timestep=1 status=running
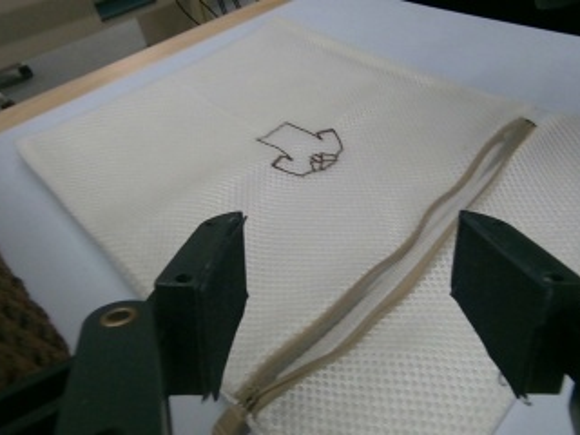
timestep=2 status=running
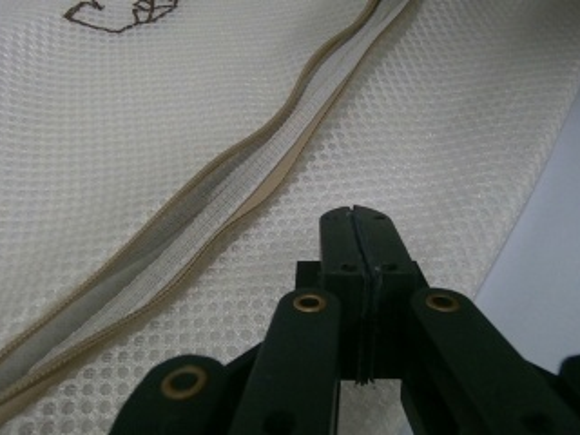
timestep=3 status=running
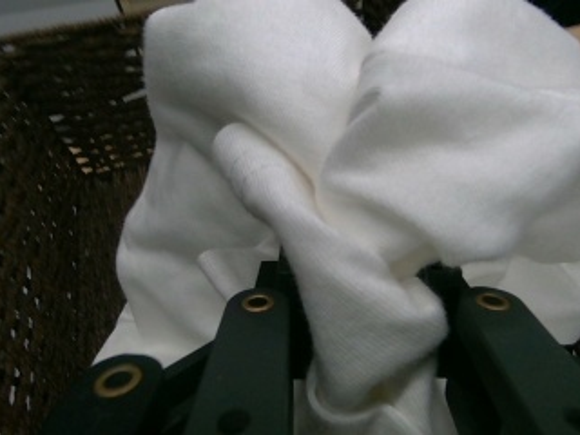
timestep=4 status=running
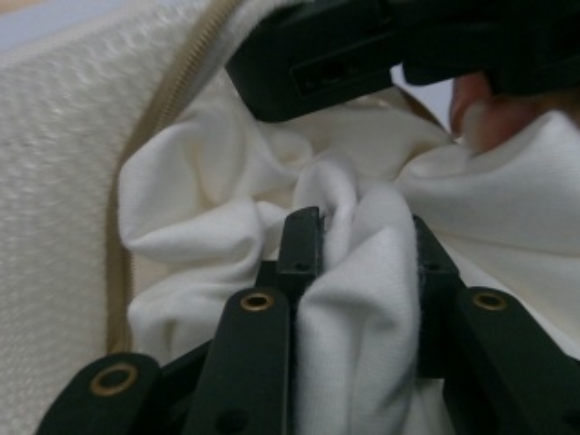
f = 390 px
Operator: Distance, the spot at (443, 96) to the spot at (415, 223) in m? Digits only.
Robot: 0.189
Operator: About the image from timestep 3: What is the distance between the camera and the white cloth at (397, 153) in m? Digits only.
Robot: 0.076
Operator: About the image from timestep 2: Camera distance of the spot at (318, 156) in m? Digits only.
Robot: 0.136
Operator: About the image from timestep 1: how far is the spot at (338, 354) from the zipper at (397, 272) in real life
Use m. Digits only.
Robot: 0.057
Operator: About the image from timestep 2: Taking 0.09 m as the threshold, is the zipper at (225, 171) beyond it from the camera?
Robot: Yes.
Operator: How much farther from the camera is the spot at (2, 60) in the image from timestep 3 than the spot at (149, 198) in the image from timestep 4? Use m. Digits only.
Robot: 0.143
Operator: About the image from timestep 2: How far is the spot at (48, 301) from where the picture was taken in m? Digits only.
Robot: 0.111
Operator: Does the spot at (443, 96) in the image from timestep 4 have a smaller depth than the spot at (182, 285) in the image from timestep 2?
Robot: No.
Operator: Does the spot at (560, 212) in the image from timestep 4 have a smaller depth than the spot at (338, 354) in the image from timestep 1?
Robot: Yes.
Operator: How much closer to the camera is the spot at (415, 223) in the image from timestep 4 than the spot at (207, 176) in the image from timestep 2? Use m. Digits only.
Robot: 0.040
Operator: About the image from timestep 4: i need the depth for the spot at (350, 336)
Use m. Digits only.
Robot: 0.071
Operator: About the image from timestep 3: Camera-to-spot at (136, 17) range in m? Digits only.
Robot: 0.254
